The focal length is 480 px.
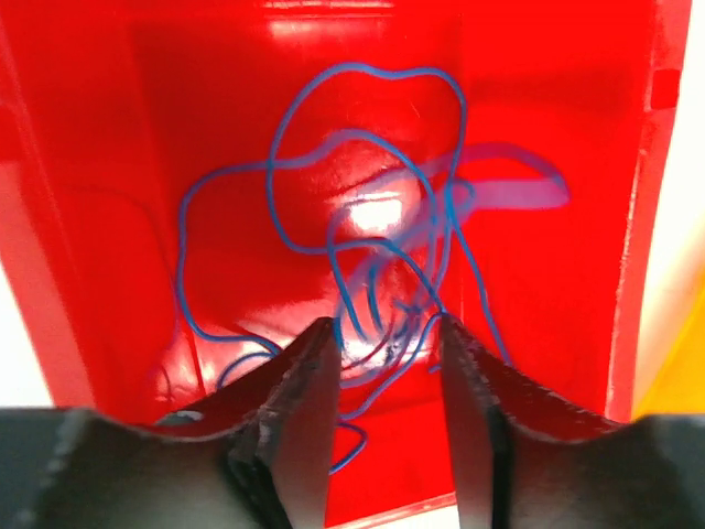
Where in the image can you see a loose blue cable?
(362,220)

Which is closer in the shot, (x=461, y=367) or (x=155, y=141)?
(x=461, y=367)

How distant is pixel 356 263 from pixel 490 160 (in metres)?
0.060

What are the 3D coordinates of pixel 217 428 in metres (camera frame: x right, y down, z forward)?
(-0.019, 0.023, 0.067)

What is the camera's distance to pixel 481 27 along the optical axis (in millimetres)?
151

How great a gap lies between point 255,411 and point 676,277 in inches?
8.72

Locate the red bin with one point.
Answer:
(21, 220)

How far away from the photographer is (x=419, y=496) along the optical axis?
6.53 inches

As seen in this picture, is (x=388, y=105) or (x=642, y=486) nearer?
(x=642, y=486)

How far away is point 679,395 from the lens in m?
0.205

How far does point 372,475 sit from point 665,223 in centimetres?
17.1

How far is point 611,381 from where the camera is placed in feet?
0.452

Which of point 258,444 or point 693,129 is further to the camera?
point 693,129

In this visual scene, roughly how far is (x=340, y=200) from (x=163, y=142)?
0.056 metres

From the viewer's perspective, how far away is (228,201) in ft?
0.499

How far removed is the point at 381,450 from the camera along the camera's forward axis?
0.178 meters

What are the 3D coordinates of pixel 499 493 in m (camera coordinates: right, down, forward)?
(0.020, 0.031, 0.062)

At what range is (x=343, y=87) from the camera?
149mm

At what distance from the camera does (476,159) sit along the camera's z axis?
6.46 inches
